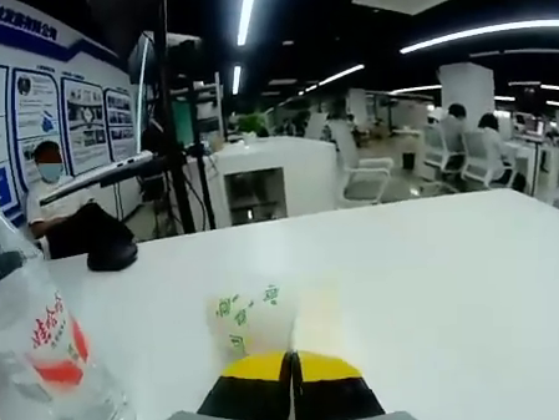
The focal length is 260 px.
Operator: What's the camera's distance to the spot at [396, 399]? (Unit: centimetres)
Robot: 12.4 centimetres
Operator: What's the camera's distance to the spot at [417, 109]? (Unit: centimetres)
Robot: 433.8 centimetres
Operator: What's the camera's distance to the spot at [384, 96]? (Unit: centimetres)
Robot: 458.8 centimetres
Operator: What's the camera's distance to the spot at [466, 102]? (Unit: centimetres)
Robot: 364.3 centimetres
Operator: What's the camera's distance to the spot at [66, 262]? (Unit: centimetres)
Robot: 38.8 centimetres
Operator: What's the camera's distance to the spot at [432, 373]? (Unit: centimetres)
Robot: 13.5 centimetres
